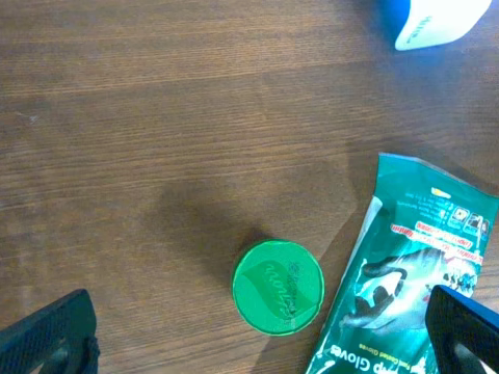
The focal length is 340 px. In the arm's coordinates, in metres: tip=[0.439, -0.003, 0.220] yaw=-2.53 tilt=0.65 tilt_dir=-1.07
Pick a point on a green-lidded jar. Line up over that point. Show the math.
Green-lidded jar: pixel (277, 278)
Spot straight below the gripper: (243, 274)
Offset right in the picture ~ 0.024 m
Offset up in the picture ~ -0.004 m
Picture right, in the arm's axes = (cos(yaw), sin(yaw)) = (cos(-2.53), sin(-2.53)) = (-0.819, -0.574)
Picture up, in the arm's axes = (-sin(yaw), cos(yaw)) = (0.574, -0.819)
Move = offset right * picture right + offset up * picture up = 0.024 * (-0.819, -0.574) + (-0.004) * (0.574, -0.819) = (-0.022, -0.011) m
Goal = tip + move = (0.439, -0.003) + (-0.022, -0.011) = (0.417, -0.014) m
Length of the move = sqrt((-0.022)**2 + (-0.011)**2) = 0.025 m
Lined up before moving (within 0.02 m)? 0.025 >= 0.02, so no
